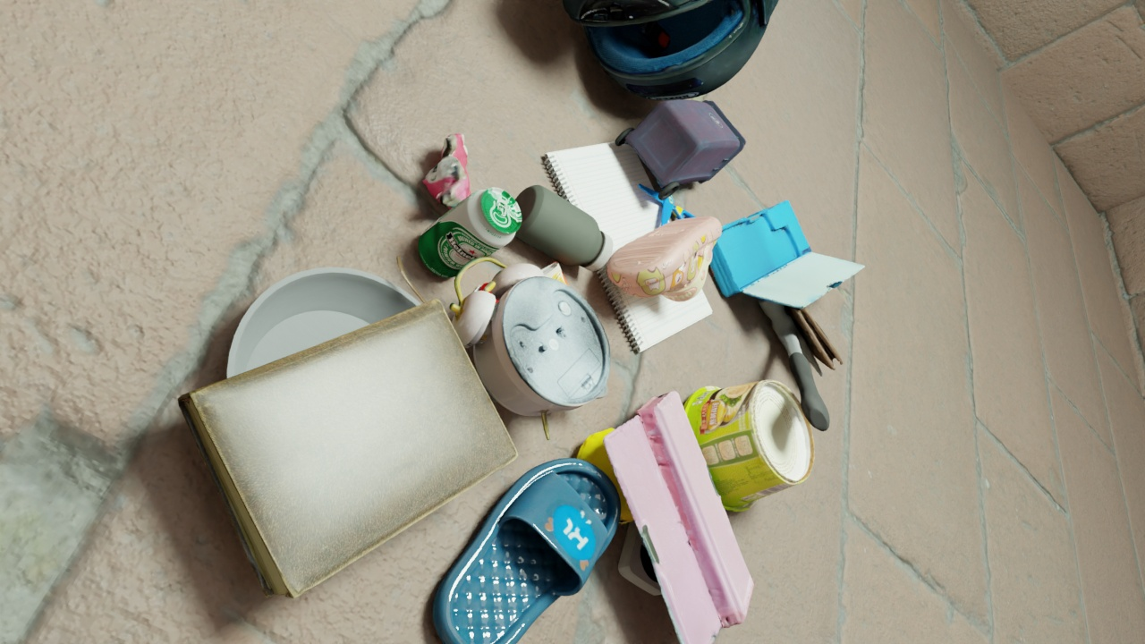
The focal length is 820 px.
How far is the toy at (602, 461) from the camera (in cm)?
80.0
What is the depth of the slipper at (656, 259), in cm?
93.3
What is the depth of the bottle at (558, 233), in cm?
85.4
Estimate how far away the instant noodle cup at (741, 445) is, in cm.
92.2
